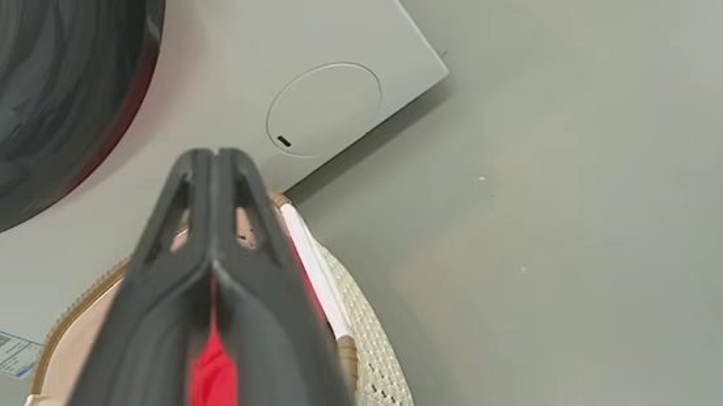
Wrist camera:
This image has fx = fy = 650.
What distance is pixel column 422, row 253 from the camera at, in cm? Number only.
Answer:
59.5
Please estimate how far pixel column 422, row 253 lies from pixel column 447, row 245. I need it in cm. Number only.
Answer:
2.4
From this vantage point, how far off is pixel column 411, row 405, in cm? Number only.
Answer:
52.5
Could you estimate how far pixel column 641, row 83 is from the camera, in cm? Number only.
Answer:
56.8
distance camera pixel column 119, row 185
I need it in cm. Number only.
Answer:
55.9
